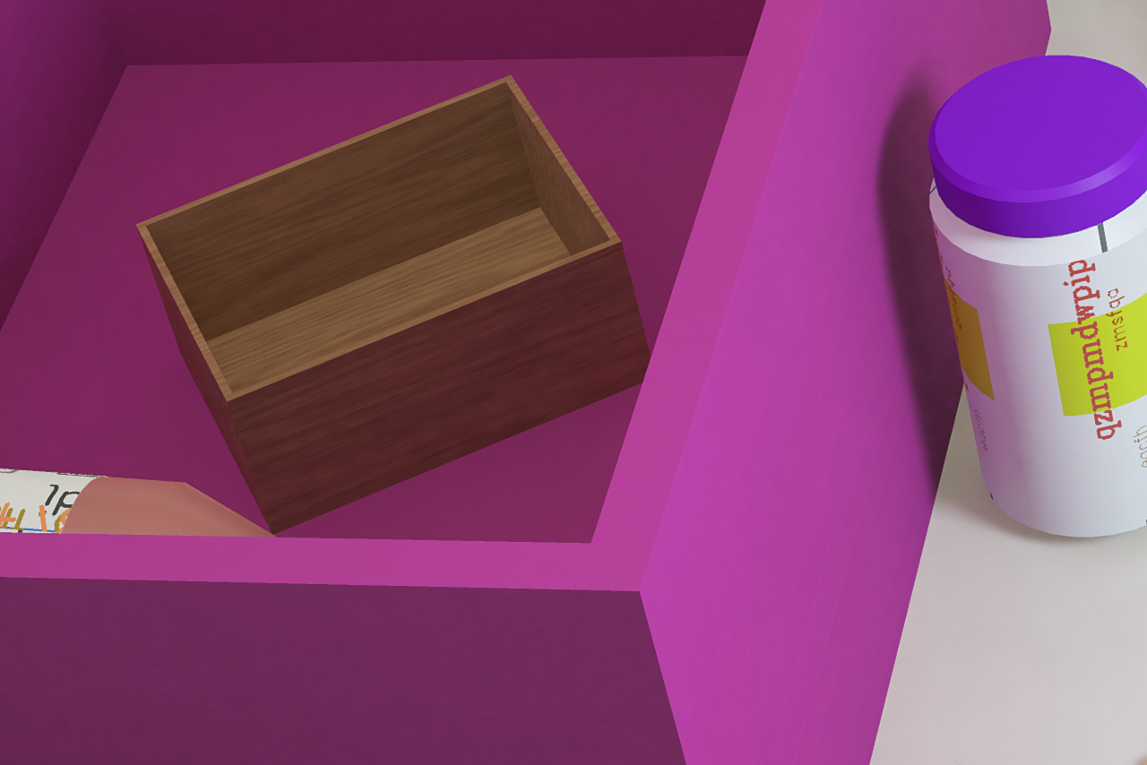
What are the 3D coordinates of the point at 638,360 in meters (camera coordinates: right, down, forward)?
(0.018, -0.006, 1.206)

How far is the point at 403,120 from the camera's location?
4.065ft

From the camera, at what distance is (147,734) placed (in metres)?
0.973

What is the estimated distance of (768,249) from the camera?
3.275ft

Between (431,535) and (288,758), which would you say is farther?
(431,535)

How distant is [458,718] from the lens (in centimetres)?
94.5

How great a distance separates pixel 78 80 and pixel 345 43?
0.081 metres

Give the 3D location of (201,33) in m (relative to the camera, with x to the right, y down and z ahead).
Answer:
(-0.113, -0.106, 1.355)

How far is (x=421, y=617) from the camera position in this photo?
0.926 m

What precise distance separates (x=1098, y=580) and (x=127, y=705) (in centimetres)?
27.7

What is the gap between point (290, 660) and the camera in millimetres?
945

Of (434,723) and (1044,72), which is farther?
(1044,72)

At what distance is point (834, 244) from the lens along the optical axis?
1055 mm

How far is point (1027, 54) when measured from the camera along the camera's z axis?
4.144 ft

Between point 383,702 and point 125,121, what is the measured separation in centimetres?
43.8

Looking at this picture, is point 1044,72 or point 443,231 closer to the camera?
point 1044,72

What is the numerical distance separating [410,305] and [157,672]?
30.8cm
